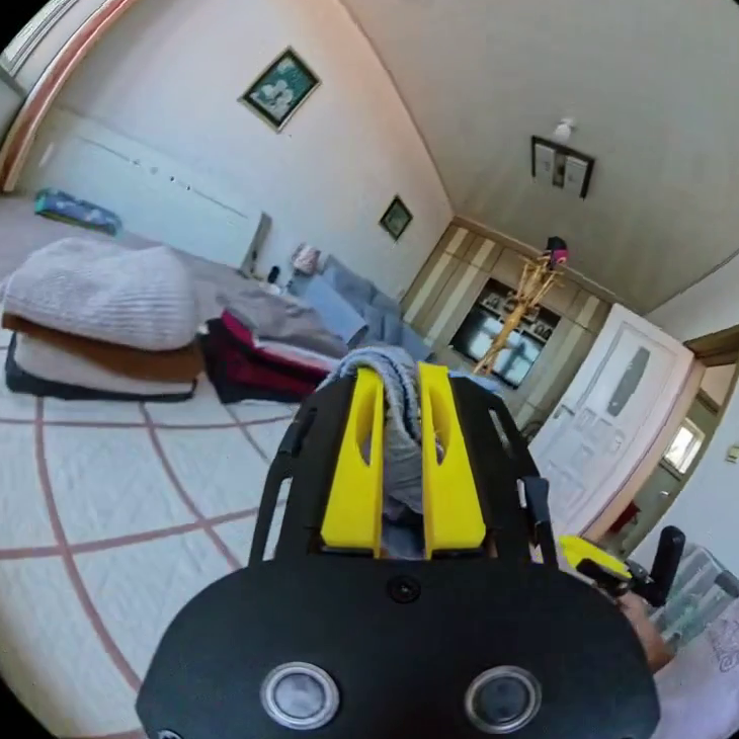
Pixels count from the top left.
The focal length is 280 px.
- depth of point column 282, row 358
[A] 0.3 m
[B] 1.1 m
[C] 0.5 m
[D] 0.7 m
- [D] 0.7 m
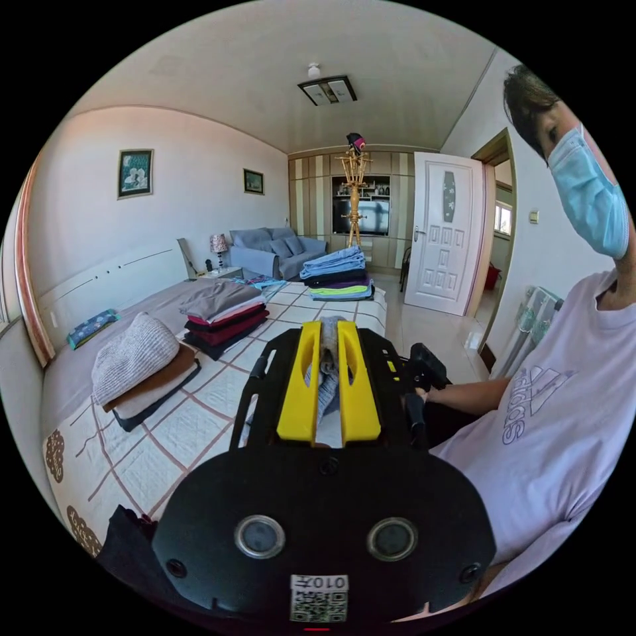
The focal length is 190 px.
- depth of point column 299, row 179
[A] 3.5 m
[B] 6.1 m
- [A] 3.5 m
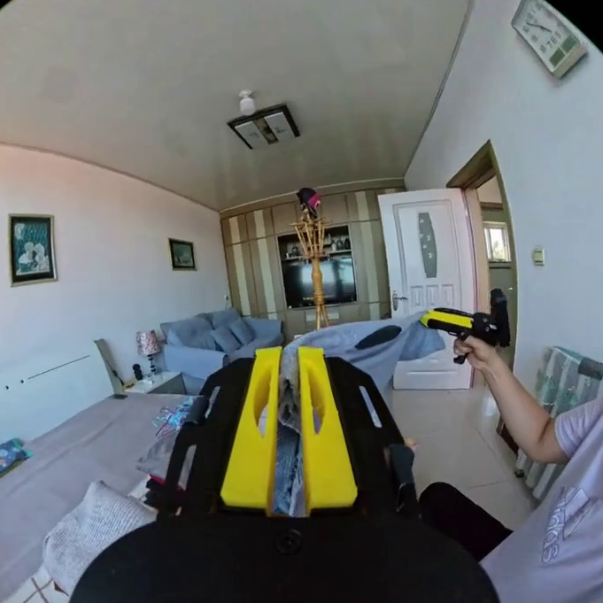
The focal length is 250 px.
- depth of point column 141, row 325
[A] 0.6 m
[B] 2.5 m
[C] 1.2 m
[D] 5.1 m
- [B] 2.5 m
